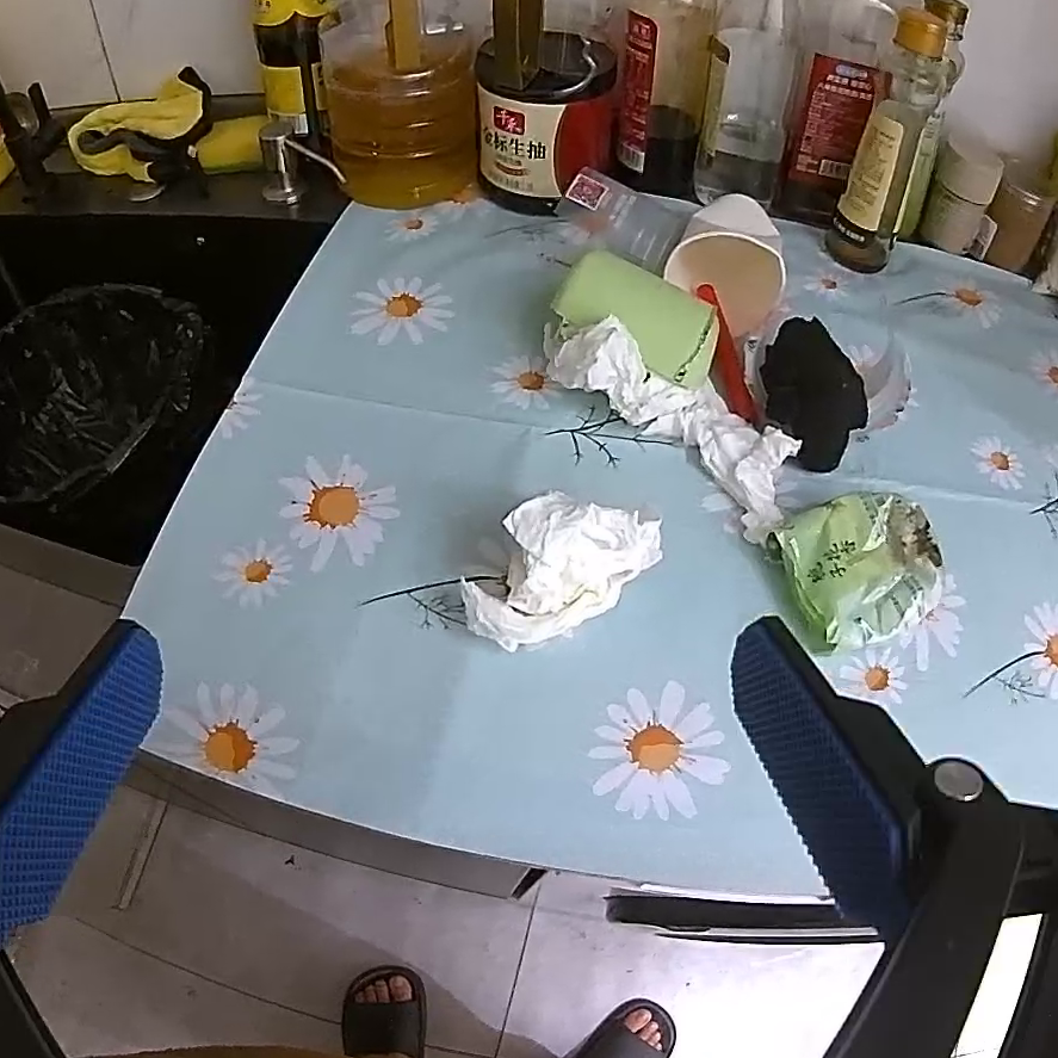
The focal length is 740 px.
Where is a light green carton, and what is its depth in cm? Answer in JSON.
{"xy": [642, 319], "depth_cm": 37.4}
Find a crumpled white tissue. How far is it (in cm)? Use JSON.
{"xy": [570, 569], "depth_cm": 29.2}
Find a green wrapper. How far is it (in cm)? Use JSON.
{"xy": [857, 569], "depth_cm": 30.0}
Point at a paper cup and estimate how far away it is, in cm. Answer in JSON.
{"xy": [731, 265], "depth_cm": 39.5}
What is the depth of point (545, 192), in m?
0.504
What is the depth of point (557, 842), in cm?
25.9
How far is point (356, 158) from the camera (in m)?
0.511
